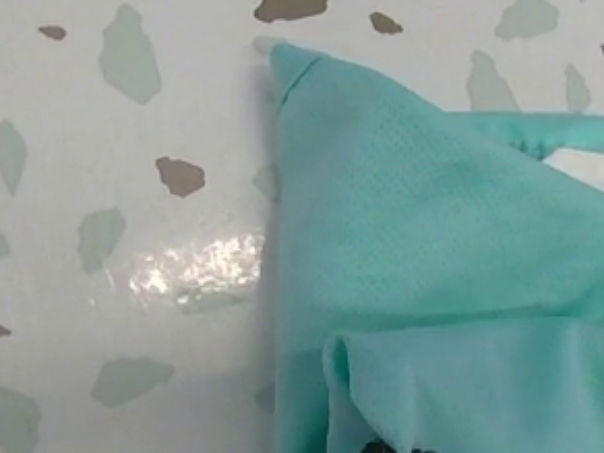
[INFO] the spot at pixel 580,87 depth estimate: 9 in.
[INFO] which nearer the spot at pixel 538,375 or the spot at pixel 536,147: The spot at pixel 538,375.
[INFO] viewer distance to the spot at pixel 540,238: 7 in.
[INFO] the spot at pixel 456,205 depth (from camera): 7 in.
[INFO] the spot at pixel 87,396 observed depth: 7 in.
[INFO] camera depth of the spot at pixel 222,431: 7 in.
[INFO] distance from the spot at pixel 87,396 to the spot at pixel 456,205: 4 in.
